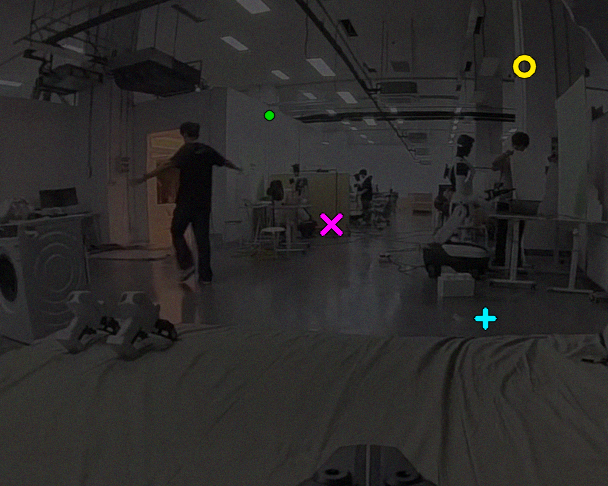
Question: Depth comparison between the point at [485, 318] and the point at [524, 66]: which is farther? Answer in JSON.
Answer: {"result": "point at [524, 66]"}

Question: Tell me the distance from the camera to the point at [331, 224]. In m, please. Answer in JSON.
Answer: {"result_m": 7.31}

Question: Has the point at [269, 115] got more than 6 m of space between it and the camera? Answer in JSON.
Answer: {"result": true}

